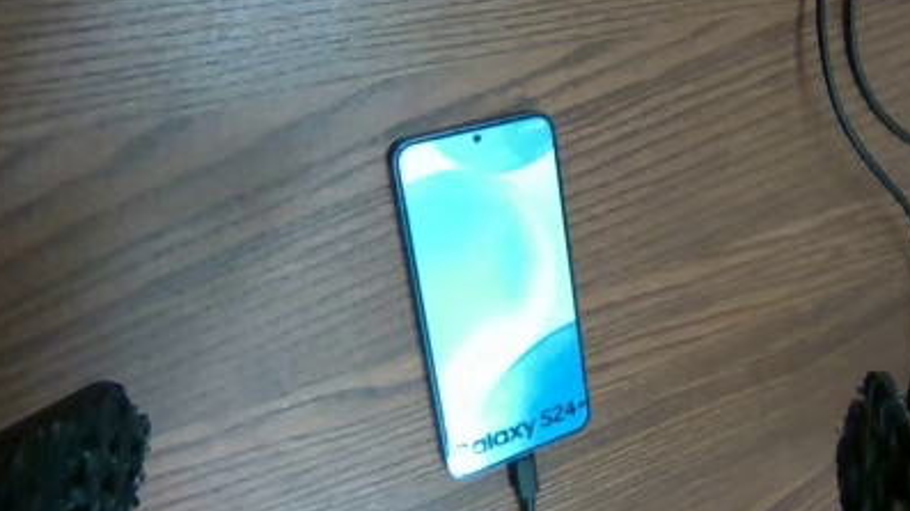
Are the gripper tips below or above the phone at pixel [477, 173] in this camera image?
In the camera image, the gripper tips are below the phone at pixel [477, 173].
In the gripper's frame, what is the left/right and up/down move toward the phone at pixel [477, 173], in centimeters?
To center the phone at pixel [477, 173] on the tool axis, the gripper moves 1.0 cm to the left and 7.2 cm down.
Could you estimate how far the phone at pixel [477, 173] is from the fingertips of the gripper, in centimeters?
Distance from the claw tips to the phone at pixel [477, 173] is estimated at 22.5 cm.
